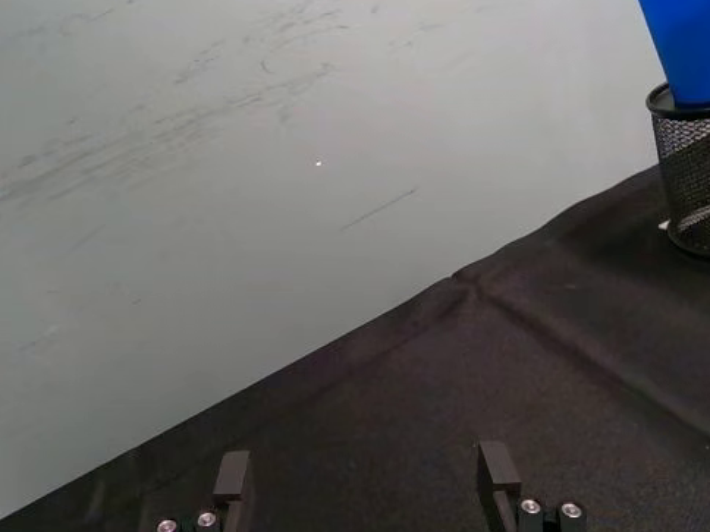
the depth at the blue cup at pixel (703, 6)? No need to be exact. Tell me briefly.
Answer: Close to 0.29 metres.
From the camera, how far is the spot at (399, 32)? No need to be exact. Tell me briefly.
Answer: 0.67 metres.
The spot at (348, 490) is how far from the camera? No need to be exact. Tell me briefly.
Answer: It's 0.31 metres away.
So how far away from us is the spot at (525, 315) in this picture? No need to be exact. Tell me briefly.
Answer: Somewhere near 0.38 metres.
farther from camera: the spot at (704, 314) or the spot at (572, 119)? Tell me briefly.
Answer: My answer is the spot at (572, 119).
